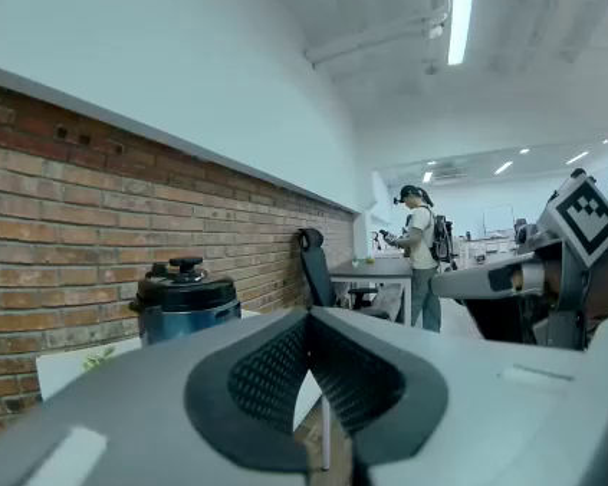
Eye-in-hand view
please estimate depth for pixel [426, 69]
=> Approximately 190.0 cm.
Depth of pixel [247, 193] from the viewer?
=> Approximately 115.5 cm.
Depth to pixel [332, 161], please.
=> Approximately 203.4 cm.
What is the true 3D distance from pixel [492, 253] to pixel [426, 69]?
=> Approximately 426.7 cm.
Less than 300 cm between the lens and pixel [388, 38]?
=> Yes.
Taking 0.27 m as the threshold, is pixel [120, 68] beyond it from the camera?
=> Yes.
